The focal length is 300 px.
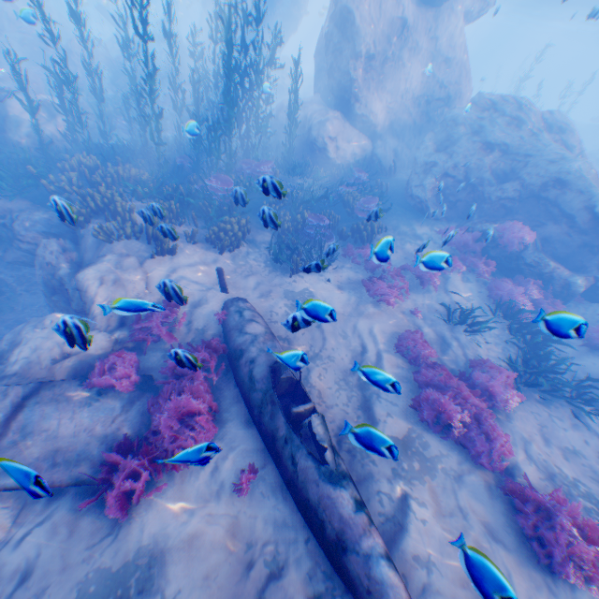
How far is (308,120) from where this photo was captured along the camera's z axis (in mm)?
15836

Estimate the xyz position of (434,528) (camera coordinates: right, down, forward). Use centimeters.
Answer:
(224, 378, 495)

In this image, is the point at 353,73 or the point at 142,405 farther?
the point at 353,73

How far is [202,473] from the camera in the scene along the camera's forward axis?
5.41m

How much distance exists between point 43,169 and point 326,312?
43.6ft

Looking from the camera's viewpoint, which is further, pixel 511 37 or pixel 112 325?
pixel 511 37

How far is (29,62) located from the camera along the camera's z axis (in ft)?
66.5

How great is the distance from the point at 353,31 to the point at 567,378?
16.3 meters

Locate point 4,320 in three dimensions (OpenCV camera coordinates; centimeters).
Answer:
(-1154, 82, 1170)

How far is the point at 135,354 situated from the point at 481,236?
1292 centimetres

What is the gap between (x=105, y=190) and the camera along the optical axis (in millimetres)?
10367

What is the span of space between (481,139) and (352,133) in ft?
20.4

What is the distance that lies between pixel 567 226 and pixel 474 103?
7.97 m

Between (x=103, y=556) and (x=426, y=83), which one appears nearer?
(x=103, y=556)

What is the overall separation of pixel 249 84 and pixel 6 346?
1208 centimetres

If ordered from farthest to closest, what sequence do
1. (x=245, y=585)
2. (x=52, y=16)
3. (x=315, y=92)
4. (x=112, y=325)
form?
1. (x=52, y=16)
2. (x=315, y=92)
3. (x=112, y=325)
4. (x=245, y=585)

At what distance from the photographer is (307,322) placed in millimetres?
4566

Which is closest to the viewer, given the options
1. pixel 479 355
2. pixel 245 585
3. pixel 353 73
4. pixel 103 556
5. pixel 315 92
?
pixel 245 585

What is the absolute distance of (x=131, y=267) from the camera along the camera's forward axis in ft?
28.9

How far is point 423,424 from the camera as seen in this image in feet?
22.3

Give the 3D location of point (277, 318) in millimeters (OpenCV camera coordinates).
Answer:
(-655, 571, 8914)

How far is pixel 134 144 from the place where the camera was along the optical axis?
14.1m

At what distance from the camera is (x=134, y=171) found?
38.1 ft
